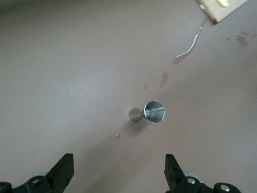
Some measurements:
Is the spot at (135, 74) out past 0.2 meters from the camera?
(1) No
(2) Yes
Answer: 2
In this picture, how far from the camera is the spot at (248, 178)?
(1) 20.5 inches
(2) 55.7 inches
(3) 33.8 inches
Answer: 1
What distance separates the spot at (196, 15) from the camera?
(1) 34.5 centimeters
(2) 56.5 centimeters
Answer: 2
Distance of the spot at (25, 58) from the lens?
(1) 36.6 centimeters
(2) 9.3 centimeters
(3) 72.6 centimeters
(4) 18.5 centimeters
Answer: 1
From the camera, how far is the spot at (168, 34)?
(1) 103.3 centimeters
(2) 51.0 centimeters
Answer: 2
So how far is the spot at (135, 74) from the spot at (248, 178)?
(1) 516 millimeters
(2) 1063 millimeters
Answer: 1
